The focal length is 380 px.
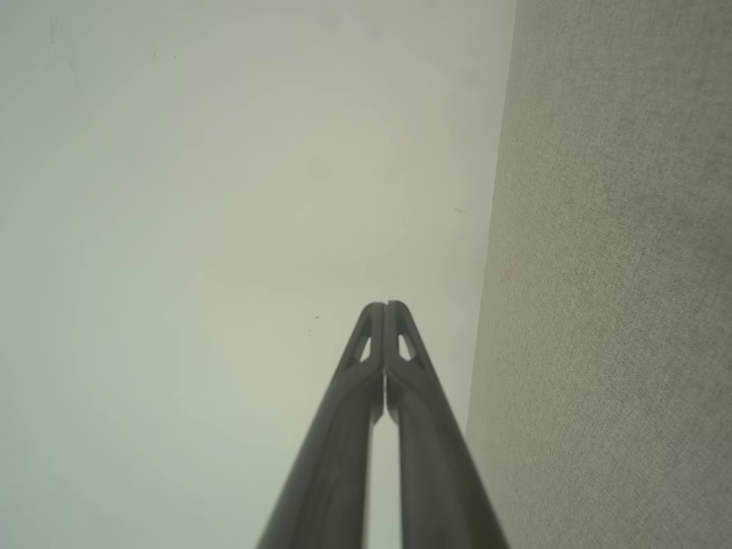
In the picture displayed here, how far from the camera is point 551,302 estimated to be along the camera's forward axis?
0.829 feet

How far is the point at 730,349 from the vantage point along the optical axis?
0.118 metres

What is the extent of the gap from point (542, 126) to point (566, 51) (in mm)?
51

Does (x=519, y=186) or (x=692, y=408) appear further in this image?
(x=519, y=186)

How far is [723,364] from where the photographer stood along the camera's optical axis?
0.121 m

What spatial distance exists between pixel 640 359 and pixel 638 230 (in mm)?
62

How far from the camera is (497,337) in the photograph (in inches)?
14.79

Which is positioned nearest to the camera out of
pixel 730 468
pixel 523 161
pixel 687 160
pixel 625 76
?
pixel 730 468

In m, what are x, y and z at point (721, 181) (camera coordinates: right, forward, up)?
(0.129, 0.123, 0.035)

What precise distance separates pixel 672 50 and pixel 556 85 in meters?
0.110

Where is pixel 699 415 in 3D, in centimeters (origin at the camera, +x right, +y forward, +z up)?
(13.4, 13.0, -5.6)

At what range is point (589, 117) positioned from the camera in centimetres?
20.8

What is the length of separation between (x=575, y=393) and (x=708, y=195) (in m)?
0.139

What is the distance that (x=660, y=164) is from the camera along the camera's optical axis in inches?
5.96

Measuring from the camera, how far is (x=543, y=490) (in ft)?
0.858

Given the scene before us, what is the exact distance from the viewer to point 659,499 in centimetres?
14.8

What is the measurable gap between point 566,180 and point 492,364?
23.0cm

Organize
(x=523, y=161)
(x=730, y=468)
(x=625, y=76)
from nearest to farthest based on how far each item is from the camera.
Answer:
(x=730, y=468) < (x=625, y=76) < (x=523, y=161)

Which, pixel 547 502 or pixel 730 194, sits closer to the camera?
pixel 730 194

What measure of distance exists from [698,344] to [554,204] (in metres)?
0.141

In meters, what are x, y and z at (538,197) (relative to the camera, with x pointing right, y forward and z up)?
(0.132, 0.277, 0.059)

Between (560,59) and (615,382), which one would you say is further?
(560,59)

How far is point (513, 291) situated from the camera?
1.081ft
